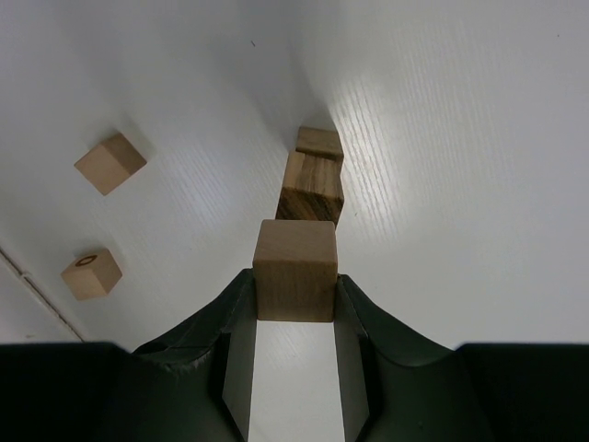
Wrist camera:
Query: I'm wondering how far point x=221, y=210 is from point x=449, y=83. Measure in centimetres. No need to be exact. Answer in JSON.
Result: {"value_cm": 20}
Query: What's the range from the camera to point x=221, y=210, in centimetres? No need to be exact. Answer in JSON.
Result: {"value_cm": 30}
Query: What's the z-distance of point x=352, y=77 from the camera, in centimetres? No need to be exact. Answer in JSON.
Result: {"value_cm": 25}
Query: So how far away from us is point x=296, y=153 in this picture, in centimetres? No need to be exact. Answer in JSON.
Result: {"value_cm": 22}
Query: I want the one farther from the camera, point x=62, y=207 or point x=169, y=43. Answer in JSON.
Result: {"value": "point x=62, y=207"}
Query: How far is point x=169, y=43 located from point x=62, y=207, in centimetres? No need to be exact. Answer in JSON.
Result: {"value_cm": 17}
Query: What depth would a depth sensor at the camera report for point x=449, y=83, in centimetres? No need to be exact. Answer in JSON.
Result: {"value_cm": 25}
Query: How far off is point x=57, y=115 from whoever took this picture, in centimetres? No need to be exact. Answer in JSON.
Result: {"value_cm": 27}
